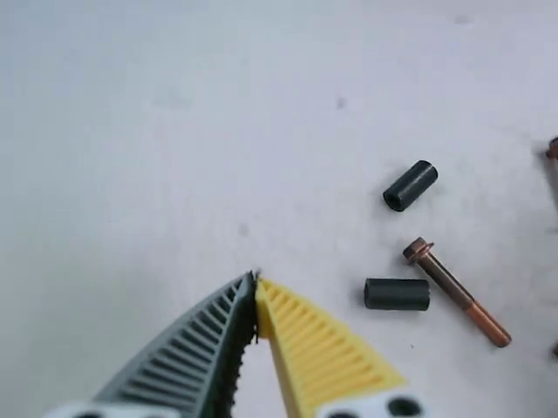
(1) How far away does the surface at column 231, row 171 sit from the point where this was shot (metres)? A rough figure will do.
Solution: Approximately 0.28 metres.
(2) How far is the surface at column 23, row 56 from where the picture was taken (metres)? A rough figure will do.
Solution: It's 0.35 metres away.
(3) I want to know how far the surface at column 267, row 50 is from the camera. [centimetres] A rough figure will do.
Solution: Estimated at 32 centimetres.
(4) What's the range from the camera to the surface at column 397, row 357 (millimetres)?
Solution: About 215 millimetres.
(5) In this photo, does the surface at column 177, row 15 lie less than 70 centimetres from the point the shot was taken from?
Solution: yes
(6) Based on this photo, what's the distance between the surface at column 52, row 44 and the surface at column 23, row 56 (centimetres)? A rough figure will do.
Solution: About 3 centimetres.
